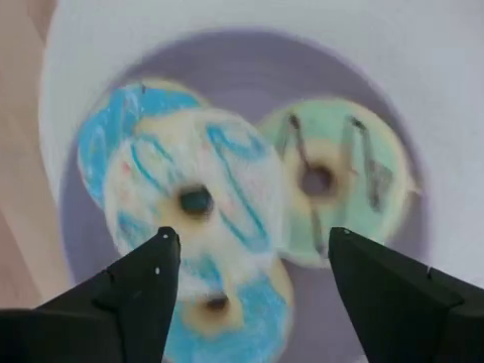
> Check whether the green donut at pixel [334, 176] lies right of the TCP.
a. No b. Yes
b
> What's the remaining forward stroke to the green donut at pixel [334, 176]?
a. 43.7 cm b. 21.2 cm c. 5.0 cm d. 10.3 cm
c
